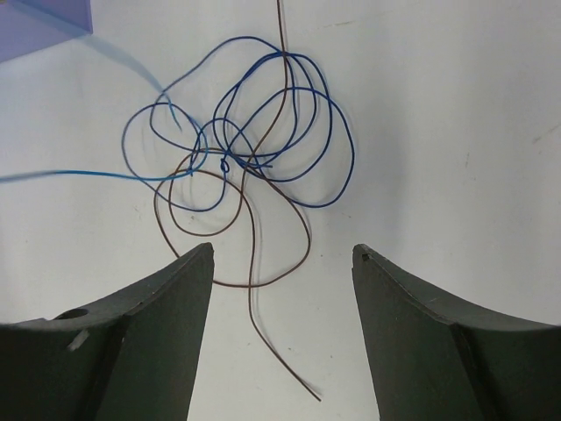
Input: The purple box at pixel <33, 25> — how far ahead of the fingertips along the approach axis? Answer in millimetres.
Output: 254mm ahead.
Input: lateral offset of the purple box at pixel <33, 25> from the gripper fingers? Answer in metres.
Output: My estimate is 0.23m to the left.
